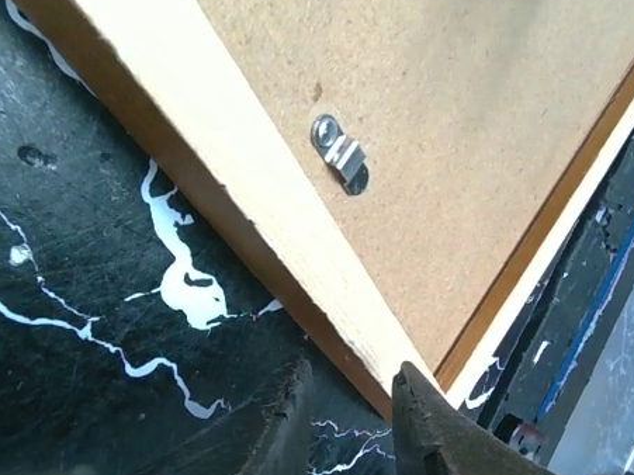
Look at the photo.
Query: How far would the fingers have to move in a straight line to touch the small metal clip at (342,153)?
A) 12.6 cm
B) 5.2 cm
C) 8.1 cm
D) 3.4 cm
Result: B
